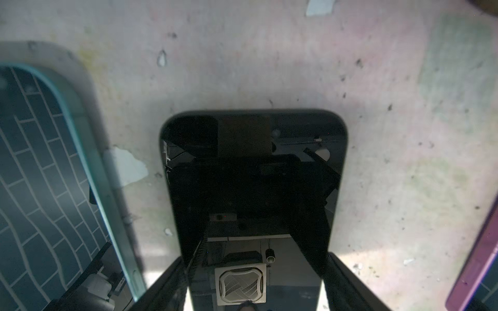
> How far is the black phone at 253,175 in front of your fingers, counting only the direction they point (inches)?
Around 0.3in forward.
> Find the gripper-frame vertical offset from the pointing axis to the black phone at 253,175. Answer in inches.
You'd move 1.8in up.
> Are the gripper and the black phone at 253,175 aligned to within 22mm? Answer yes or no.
No
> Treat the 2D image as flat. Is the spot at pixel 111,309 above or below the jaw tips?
In the 2D image, the spot at pixel 111,309 is below the jaw tips.
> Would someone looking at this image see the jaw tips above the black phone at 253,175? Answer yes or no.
No.
